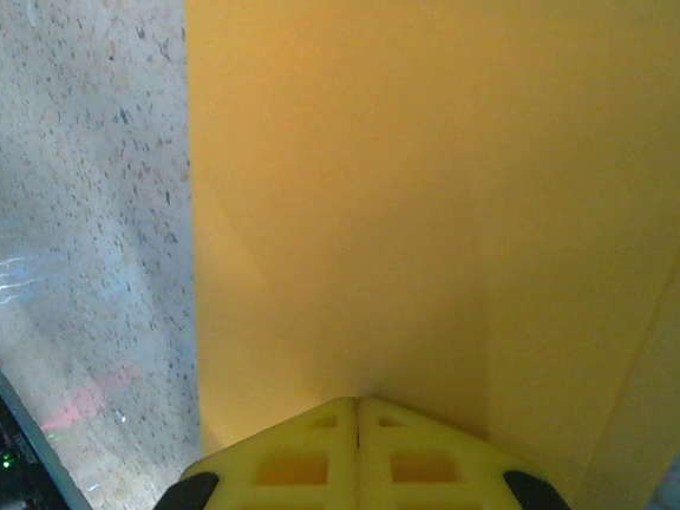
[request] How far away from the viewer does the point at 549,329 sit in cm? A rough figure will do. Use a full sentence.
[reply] The z-distance from the camera to the point at 549,329 is 6 cm.
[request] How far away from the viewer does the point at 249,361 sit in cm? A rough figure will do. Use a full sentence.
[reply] The z-distance from the camera to the point at 249,361 is 12 cm.
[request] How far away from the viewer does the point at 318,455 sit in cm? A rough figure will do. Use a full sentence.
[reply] The z-distance from the camera to the point at 318,455 is 7 cm.
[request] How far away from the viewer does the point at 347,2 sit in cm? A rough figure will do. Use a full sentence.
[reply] The z-distance from the camera to the point at 347,2 is 7 cm.
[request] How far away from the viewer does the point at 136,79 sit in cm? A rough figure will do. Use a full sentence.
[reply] The z-distance from the camera to the point at 136,79 is 13 cm.
